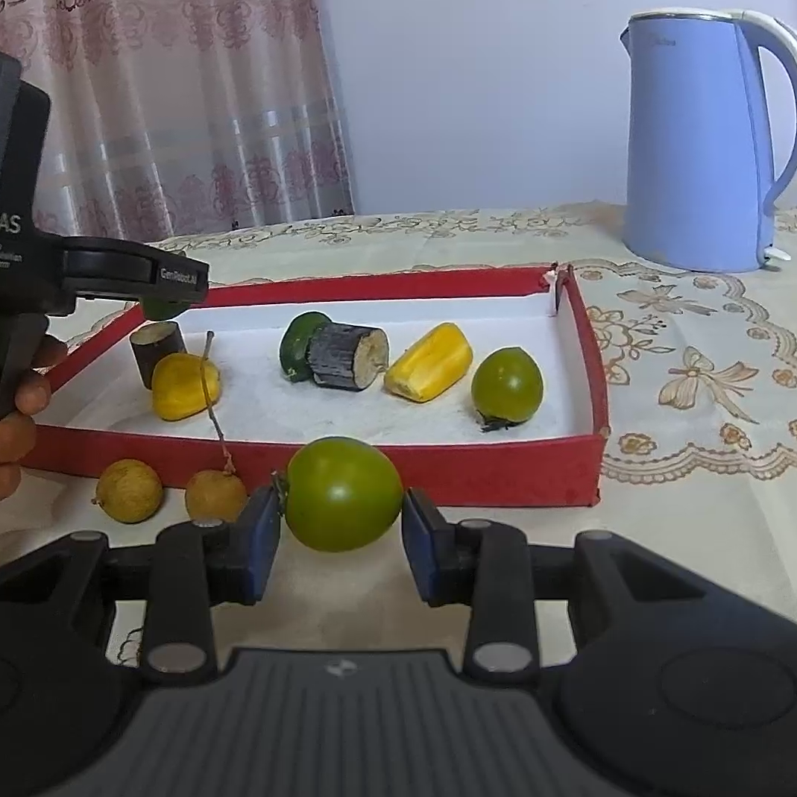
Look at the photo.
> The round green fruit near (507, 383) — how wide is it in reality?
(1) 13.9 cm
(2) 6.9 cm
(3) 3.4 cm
(3) 3.4 cm
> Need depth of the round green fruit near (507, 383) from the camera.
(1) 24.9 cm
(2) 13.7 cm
(1) 24.9 cm
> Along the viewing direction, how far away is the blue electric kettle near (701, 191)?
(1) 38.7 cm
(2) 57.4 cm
(1) 38.7 cm
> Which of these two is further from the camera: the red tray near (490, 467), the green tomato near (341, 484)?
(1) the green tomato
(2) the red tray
(2) the red tray
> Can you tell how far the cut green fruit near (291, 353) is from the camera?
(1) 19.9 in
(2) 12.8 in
(2) 12.8 in
